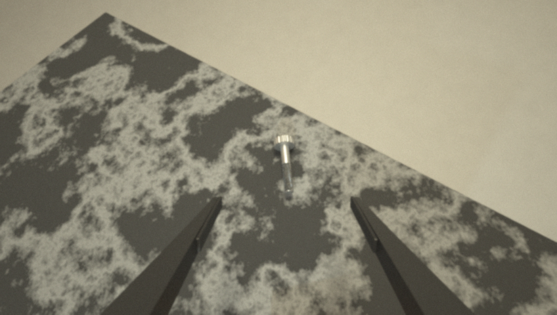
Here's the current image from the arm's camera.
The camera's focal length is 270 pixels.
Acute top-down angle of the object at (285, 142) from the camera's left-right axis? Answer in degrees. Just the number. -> 85
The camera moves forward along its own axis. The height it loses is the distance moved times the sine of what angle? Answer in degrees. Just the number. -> 62
